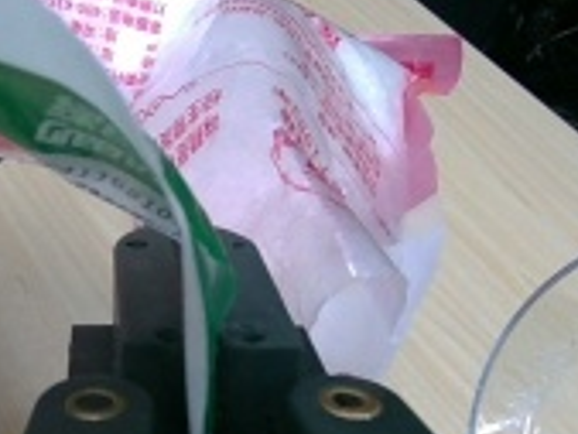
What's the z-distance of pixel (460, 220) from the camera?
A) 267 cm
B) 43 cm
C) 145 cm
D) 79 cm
B)

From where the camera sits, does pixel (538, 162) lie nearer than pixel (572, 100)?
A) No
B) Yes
B)

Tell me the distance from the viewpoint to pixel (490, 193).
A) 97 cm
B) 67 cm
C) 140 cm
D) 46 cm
D)

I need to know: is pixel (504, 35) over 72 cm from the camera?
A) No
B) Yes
B)

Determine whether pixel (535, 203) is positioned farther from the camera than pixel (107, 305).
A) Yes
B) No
A)

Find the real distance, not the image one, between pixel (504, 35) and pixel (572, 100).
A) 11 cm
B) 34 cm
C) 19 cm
B)

